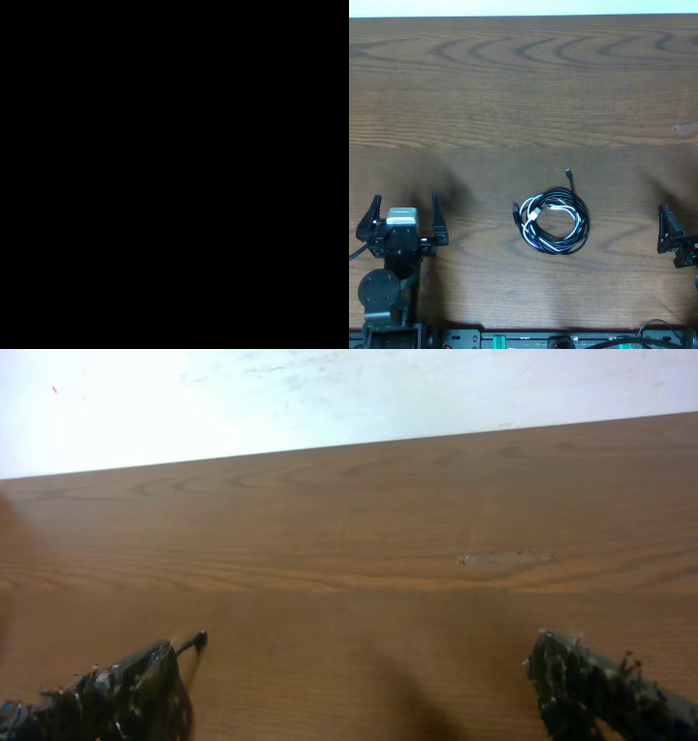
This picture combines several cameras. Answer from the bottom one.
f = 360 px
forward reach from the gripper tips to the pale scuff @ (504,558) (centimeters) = 22.6
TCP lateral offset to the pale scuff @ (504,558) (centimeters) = right: 14.8
